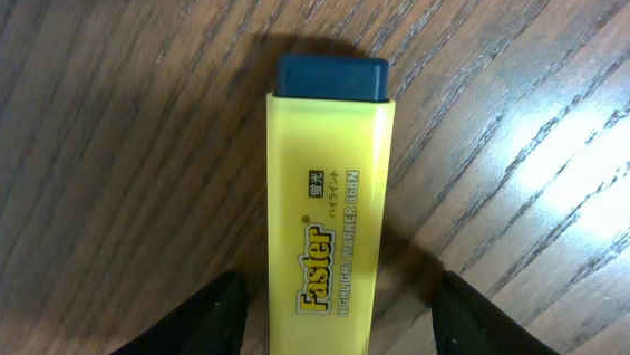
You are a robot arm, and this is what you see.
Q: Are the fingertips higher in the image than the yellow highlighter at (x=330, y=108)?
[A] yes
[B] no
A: B
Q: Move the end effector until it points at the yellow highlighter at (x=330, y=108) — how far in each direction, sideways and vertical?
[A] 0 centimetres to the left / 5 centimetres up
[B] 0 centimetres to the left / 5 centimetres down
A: A
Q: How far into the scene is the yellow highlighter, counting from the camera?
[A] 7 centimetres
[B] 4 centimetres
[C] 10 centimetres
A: A
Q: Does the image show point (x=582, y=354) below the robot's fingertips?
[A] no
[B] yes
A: B
